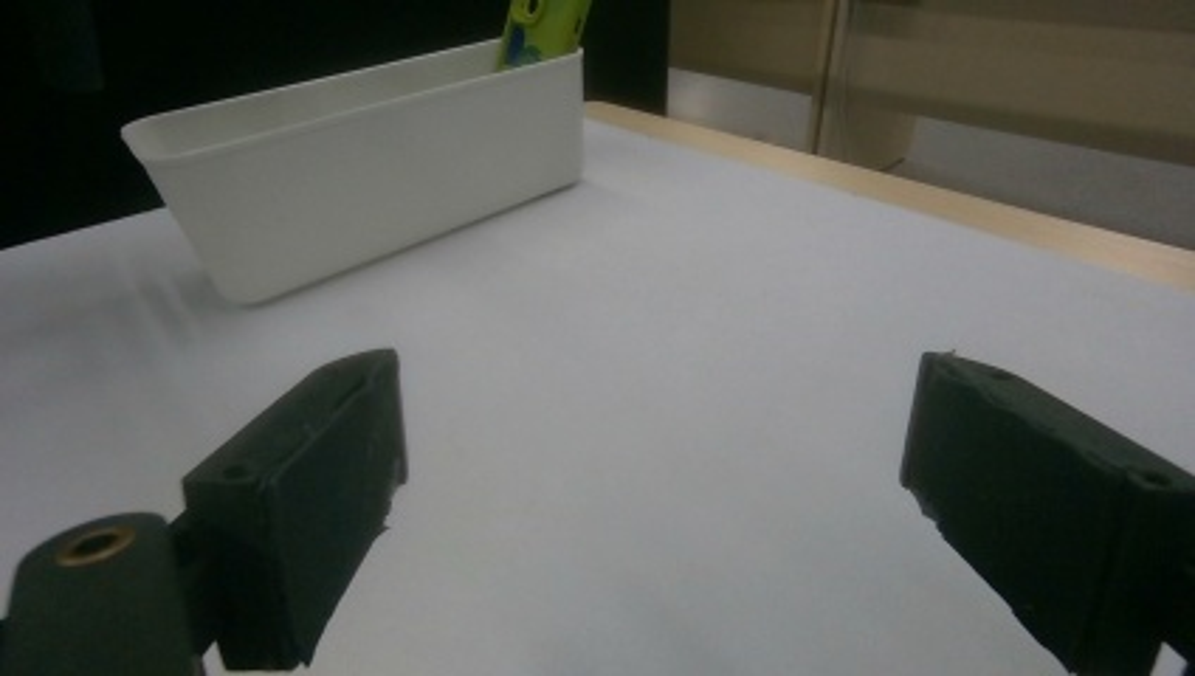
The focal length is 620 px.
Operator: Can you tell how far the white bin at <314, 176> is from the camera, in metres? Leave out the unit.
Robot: 0.341
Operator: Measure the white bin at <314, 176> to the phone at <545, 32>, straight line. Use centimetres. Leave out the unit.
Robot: 20.3
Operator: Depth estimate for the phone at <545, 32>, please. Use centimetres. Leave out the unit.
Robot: 44.0
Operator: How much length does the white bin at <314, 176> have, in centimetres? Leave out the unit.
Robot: 25.6
